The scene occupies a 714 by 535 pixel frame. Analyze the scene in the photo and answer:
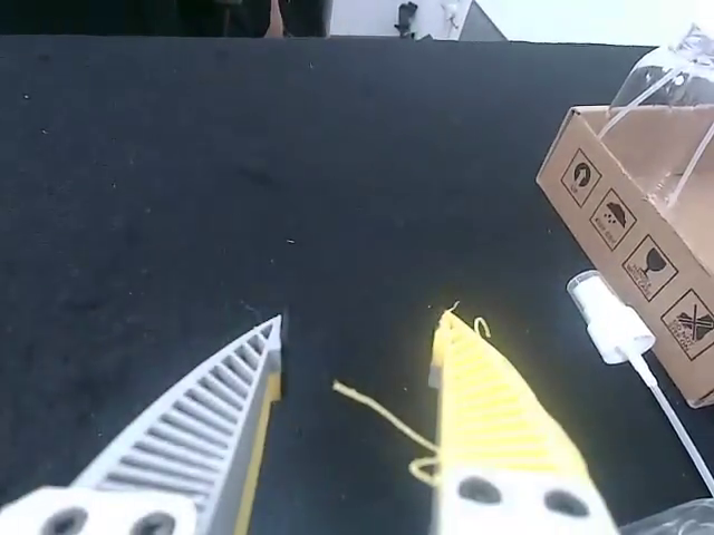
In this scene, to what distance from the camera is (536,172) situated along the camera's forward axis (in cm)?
33.8

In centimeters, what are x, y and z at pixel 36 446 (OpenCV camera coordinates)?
(-11.5, 6.9, 19.0)

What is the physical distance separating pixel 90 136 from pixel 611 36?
3.053ft

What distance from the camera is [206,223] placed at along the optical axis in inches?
10.82

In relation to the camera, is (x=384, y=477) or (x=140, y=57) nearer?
(x=384, y=477)

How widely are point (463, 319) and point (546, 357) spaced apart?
4.2 centimetres

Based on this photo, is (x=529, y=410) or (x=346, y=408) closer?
(x=529, y=410)

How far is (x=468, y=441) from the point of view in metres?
0.092

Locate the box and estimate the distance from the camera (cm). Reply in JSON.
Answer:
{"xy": [626, 211], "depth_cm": 26.3}

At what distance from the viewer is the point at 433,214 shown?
0.984ft

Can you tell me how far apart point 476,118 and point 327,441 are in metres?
0.268

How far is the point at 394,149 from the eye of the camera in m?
0.338

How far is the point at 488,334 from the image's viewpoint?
0.247 meters

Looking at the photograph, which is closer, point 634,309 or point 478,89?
point 634,309

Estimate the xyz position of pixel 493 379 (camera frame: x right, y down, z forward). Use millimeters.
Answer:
(32, 25, 108)

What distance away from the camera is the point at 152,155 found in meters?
0.306

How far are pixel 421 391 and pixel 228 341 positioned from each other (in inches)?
3.49

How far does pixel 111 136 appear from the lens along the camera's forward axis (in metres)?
0.313
